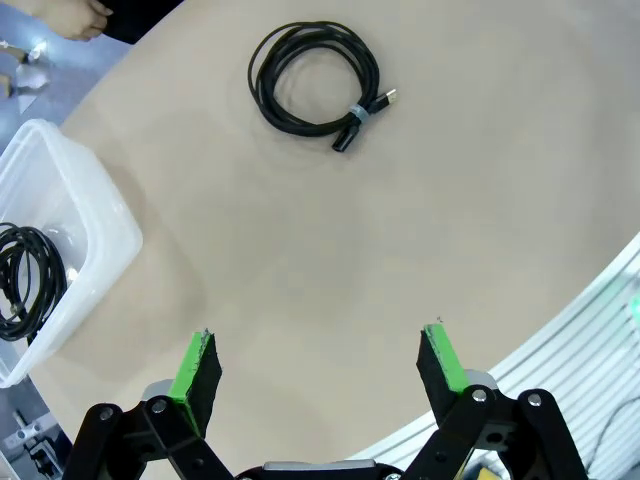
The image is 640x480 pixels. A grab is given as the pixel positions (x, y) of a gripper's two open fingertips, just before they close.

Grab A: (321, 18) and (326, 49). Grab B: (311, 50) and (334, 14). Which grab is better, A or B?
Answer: A

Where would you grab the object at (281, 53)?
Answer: [[350, 73], [386, 64]]

